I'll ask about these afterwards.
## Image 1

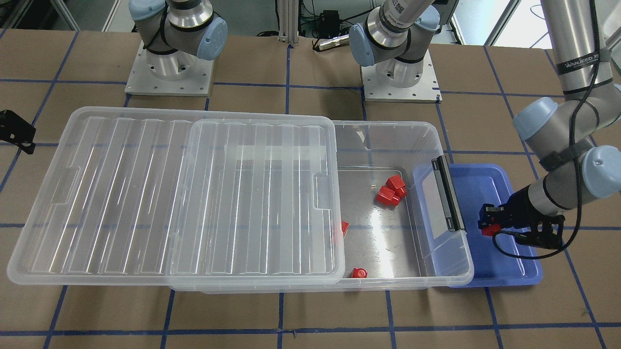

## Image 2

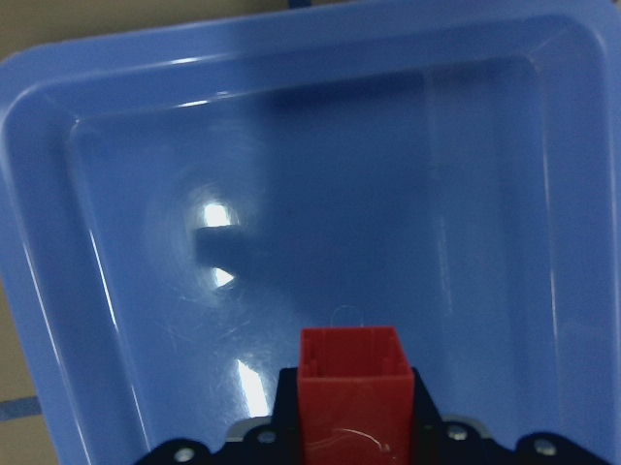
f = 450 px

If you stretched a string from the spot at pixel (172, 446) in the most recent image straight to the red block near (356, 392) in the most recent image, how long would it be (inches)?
Roughly 1.9 inches
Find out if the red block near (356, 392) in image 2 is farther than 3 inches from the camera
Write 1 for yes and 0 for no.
1
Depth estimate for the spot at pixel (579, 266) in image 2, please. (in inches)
Roughly 8.5 inches
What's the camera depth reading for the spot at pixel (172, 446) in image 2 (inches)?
Roughly 4.2 inches
